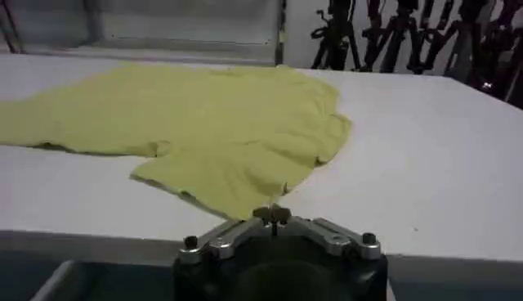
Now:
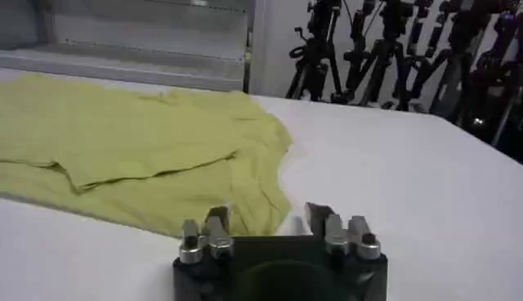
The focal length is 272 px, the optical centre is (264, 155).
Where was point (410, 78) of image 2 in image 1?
[424, 50]
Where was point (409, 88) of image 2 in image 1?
[422, 60]
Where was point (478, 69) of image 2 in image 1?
[487, 39]
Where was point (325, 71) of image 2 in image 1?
[346, 48]
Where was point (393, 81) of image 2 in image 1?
[408, 54]
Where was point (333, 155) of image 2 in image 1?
[366, 103]
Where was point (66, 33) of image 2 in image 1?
[112, 30]
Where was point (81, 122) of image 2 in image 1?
[185, 90]
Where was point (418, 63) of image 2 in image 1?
[431, 35]
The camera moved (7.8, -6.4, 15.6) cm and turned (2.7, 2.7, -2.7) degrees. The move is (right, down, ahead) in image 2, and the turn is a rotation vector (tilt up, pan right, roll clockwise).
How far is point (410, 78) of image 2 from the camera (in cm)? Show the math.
Match in image 1: (424, 50)
Lens distortion: small
Without the rotation = (424, 50) rotated by (-2.7, -2.7, 2.7) degrees = (409, 74)
Shift in y = 74 - 78 = -4 px, too small to triangulate
Estimated depth ≈ 121.6 cm
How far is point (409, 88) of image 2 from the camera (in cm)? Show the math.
Match in image 1: (422, 60)
Lens distortion: small
Without the rotation = (422, 60) rotated by (-2.7, -2.7, 2.7) degrees = (407, 83)
Shift in y = 83 - 88 = -5 px, too small to triangulate
Estimated depth ≈ 121.5 cm
